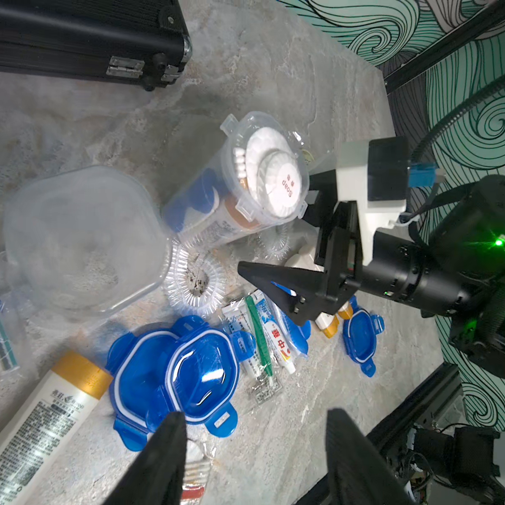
Horizontal and vertical move so the jaws point at the bottle located at (0, 480)? I need it in cm.
16.4 centimeters left; 11.4 centimeters down

How far ahead of the fingertips, along the gripper's axis, is the bottle located at (0, 480)? I need it in cm.
roughly 4.0 centimeters

